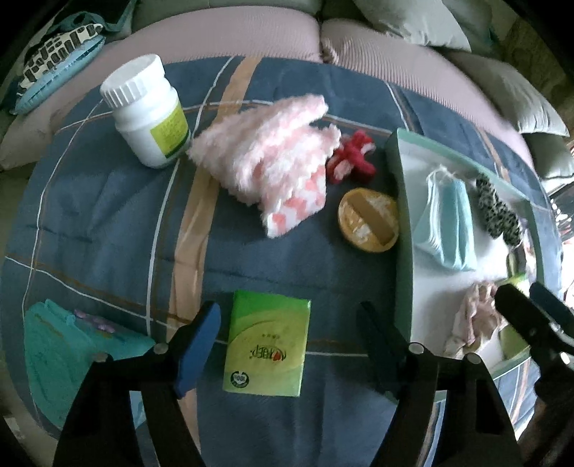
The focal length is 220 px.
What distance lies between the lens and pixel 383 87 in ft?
0.758

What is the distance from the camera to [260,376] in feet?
0.358

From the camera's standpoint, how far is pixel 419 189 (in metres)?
0.177

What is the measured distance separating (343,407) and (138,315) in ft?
0.539

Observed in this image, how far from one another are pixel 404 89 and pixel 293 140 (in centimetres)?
27.0

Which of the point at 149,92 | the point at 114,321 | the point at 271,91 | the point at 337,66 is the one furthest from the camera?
the point at 337,66

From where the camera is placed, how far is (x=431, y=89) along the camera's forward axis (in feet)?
0.893

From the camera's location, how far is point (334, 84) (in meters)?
0.216

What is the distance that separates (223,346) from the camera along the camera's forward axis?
0.431 feet

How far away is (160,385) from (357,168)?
181 millimetres

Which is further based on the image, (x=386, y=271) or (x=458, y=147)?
(x=458, y=147)

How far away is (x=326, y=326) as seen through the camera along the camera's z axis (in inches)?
5.55

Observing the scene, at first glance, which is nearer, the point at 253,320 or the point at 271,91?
the point at 253,320

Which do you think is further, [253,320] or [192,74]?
[192,74]

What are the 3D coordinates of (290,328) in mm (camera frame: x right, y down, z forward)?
(3, 47, 121)

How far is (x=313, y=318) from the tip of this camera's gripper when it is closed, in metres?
0.025

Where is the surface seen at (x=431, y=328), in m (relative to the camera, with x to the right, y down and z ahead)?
(0.120, 0.067, 0.143)

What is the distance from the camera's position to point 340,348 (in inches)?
5.40

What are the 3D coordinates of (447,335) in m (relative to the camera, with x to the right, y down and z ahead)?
(0.140, 0.077, 0.142)

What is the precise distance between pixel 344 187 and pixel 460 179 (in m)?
0.155

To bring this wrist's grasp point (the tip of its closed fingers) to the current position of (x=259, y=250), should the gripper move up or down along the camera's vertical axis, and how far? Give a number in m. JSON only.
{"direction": "up", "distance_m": 0.032}

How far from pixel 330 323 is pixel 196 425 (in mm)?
126

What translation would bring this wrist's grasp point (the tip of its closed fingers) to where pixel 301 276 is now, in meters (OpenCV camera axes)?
(0.011, -0.014, 0.018)

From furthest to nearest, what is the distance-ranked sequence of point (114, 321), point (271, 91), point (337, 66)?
point (337, 66), point (271, 91), point (114, 321)

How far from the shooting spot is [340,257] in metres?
0.155

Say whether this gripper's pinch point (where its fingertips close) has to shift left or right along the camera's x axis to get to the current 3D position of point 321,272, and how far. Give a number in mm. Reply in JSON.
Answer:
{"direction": "right", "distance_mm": 25}

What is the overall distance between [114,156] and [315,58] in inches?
14.47
